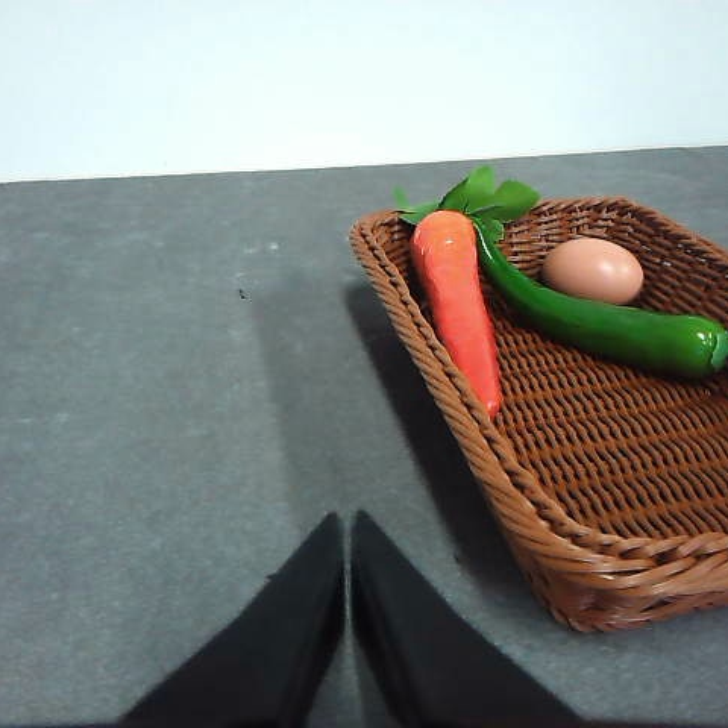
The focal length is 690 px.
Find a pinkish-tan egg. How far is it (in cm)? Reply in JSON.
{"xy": [595, 269], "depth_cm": 40.6}
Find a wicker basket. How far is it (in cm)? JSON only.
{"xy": [648, 496], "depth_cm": 29.1}
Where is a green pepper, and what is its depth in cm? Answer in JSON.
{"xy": [678, 345], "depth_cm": 34.0}
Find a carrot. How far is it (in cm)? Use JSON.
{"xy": [446, 238], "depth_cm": 38.5}
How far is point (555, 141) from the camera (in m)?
0.775
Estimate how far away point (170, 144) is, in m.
0.695
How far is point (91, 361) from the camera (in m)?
0.401
